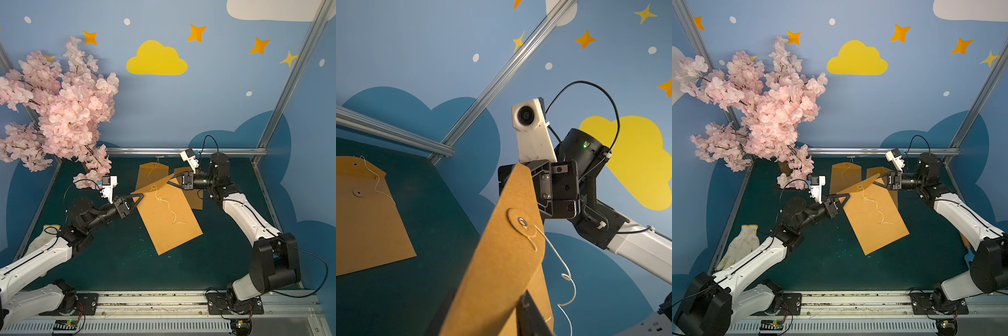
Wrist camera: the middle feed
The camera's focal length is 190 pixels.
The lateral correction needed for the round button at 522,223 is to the right.
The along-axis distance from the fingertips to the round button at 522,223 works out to 0.022 m.
